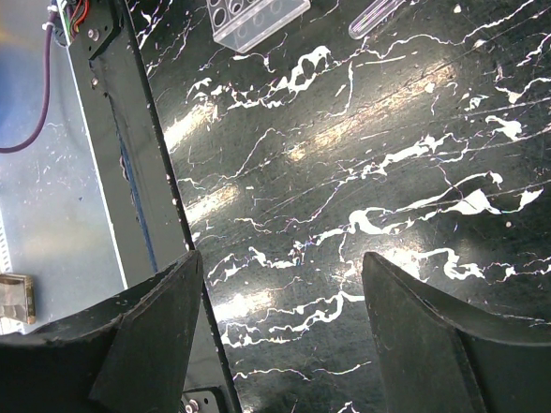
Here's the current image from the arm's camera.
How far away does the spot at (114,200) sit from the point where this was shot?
About 0.450 m.
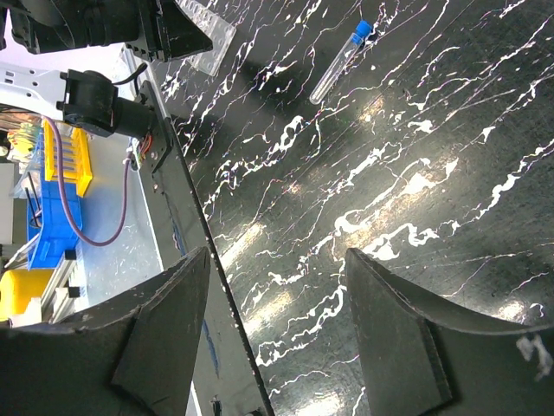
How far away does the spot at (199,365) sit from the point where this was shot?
About 0.446 m.
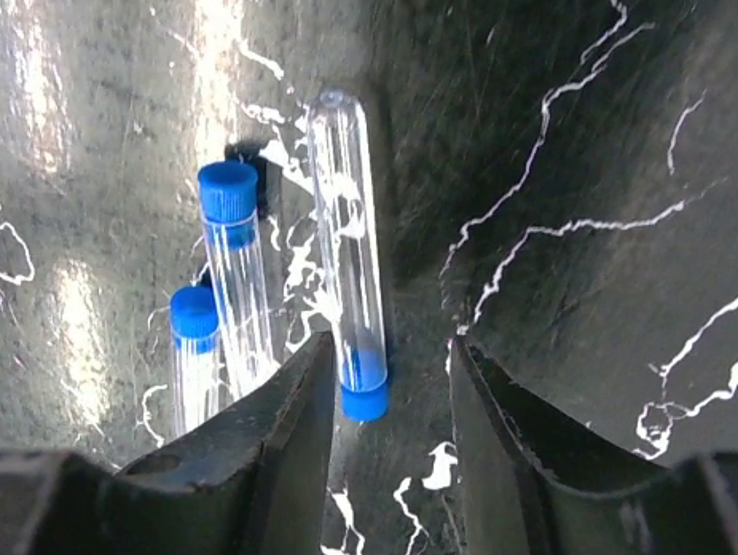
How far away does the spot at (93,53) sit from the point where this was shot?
About 0.139 m.
